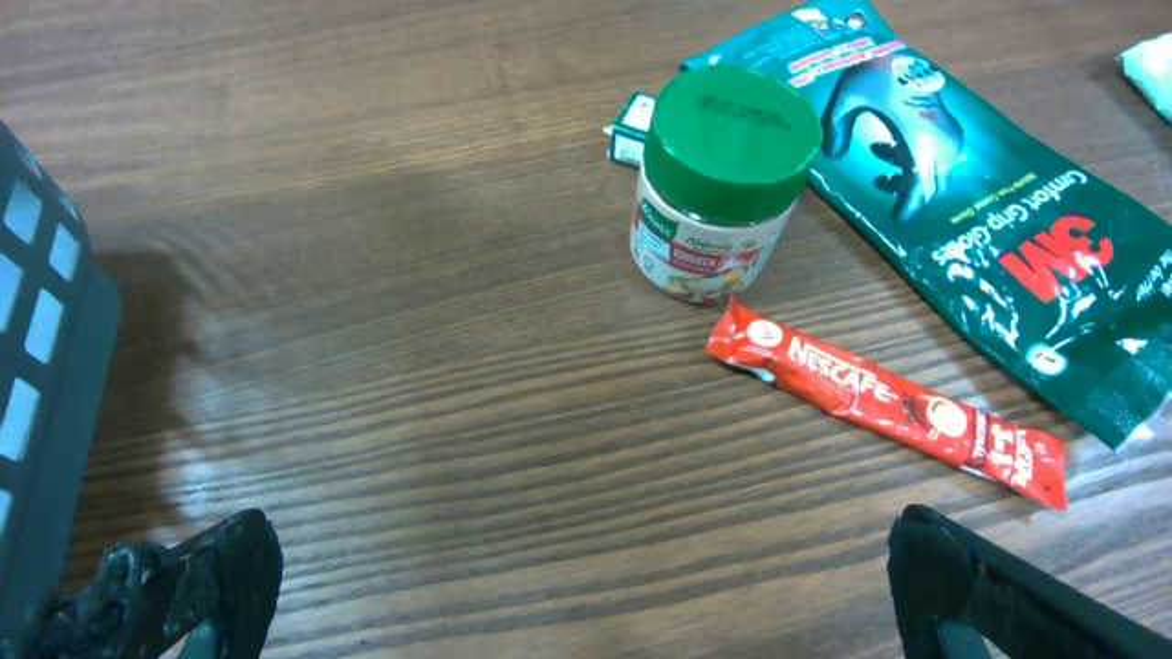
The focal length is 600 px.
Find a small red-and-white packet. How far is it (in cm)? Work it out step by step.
Pixel: (1011, 454)
Endpoints: (716, 327), (1062, 477)
Size in the image = √((1062 − 716)² + (477 − 327)²) = 377 px
True size ≈ 15.2 cm
Distance from the camera = focal length × true size ÷ size in the image = 600 × 15.2 ÷ 377 = 24.2 cm
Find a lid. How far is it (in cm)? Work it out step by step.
Pixel: (735, 138)
Endpoints: (653, 117), (806, 173)
Size in the image = √((806 − 653)² + (173 − 117)²) = 163 px
True size ≈ 6.1 cm
Distance from the camera = focal length × true size ÷ size in the image = 600 × 6.1 ÷ 163 = 22.5 cm
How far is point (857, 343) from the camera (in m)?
0.275
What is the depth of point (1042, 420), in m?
0.259
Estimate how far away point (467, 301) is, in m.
0.281
